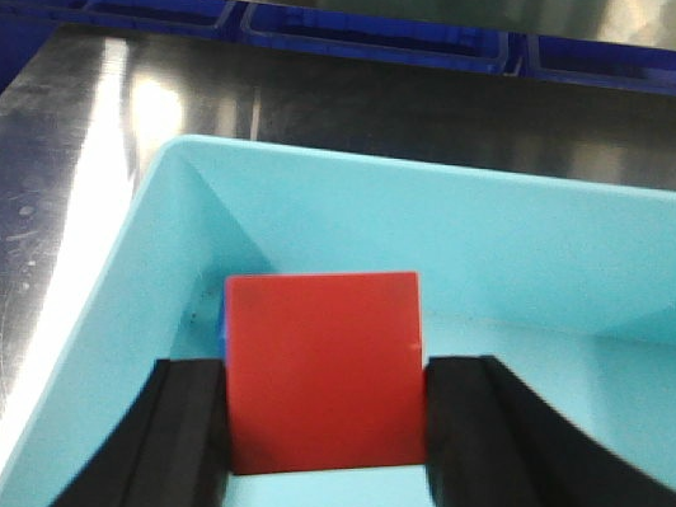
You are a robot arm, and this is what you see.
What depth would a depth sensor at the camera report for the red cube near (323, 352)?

Around 0.11 m.

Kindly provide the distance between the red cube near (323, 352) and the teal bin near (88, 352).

Around 0.15 m.

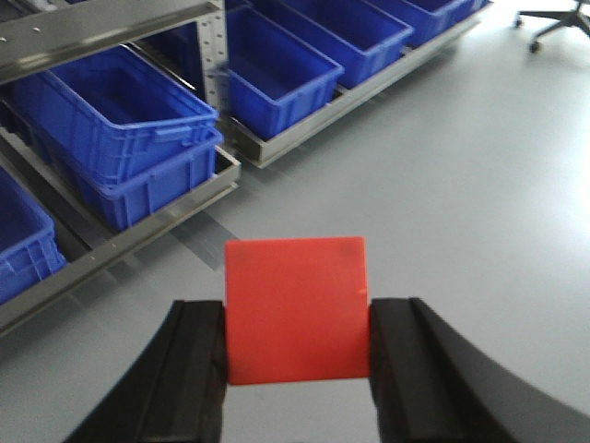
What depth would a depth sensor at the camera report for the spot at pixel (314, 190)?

Around 1.62 m.

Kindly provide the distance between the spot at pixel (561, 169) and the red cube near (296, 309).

Around 1.94 m.

